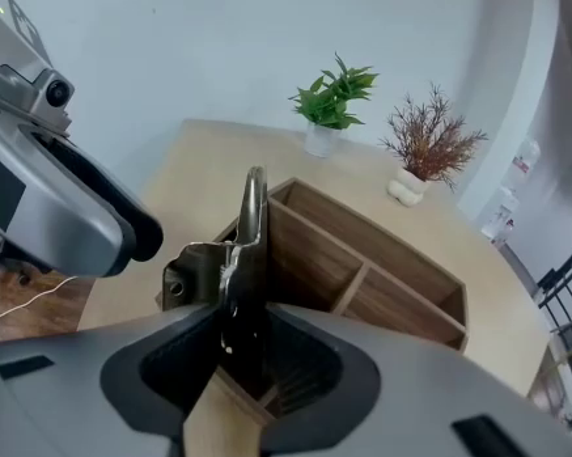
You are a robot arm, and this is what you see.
> What is the distance between the camera and the point at (159, 291)?
Seen from the camera, the point at (159, 291) lies at a depth of 7.1 in.
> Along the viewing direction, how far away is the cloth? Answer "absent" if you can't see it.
absent
> At which pixel can you see the green potted plant, and how far away, in inches? Answer "absent" if you can't see it.
(331, 102), 18.7 in
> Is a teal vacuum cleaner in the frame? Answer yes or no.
no
